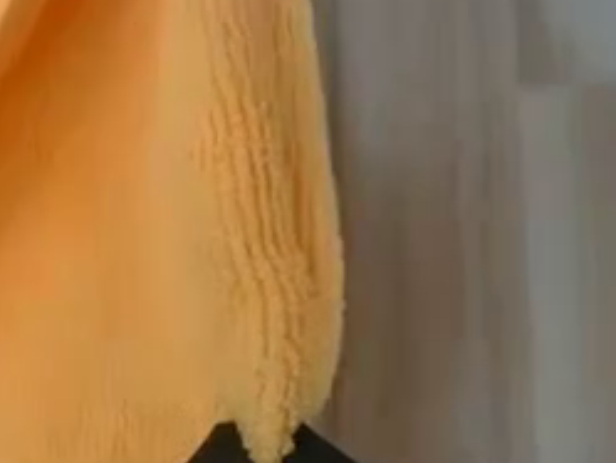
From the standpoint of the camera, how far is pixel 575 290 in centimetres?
14.1

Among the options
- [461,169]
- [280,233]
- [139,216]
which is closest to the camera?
[280,233]

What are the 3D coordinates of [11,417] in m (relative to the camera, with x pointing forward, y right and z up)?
(0.139, -0.055, -0.034)

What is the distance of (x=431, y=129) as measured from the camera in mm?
158

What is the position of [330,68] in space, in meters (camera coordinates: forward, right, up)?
(0.169, 0.004, 0.033)

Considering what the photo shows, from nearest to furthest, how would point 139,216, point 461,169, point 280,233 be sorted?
point 280,233
point 139,216
point 461,169

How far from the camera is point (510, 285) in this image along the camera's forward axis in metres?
0.144

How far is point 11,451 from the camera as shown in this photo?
0.136 metres

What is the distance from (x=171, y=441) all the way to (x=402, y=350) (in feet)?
0.148

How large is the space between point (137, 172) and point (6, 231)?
3.5cm

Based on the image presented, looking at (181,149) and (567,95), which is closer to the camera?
(181,149)

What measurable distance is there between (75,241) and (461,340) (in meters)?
0.071

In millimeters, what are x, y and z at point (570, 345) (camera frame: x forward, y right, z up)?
(138, 42, -19)

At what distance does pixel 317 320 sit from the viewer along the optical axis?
103 mm

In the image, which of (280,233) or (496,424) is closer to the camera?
(280,233)

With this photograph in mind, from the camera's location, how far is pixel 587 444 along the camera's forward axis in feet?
0.430

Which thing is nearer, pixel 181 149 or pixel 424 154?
pixel 181 149

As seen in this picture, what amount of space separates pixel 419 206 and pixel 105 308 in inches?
2.37

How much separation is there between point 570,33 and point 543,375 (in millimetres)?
64

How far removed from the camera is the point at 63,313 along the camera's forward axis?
0.465ft

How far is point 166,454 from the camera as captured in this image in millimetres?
120

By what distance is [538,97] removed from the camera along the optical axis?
0.156 meters
